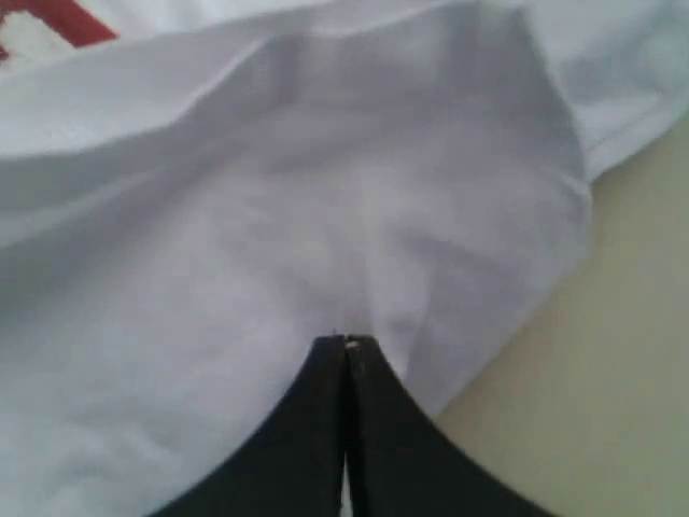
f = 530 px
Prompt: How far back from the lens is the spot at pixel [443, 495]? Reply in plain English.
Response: 2.4 inches from the camera.

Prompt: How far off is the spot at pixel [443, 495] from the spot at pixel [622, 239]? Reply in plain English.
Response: Somewhere around 5.0 inches.

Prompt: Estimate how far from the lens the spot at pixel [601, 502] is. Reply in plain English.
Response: Somewhere near 6.3 inches.

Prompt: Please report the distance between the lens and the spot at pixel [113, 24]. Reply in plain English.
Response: Looks like 5.7 inches.

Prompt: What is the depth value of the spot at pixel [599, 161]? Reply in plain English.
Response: Approximately 6.4 inches.

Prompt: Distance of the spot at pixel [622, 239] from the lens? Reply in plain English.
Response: Roughly 6.4 inches from the viewpoint.

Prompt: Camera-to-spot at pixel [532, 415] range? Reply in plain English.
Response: Roughly 6.3 inches.

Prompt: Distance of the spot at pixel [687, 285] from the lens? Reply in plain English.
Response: Depth: 6.3 inches.

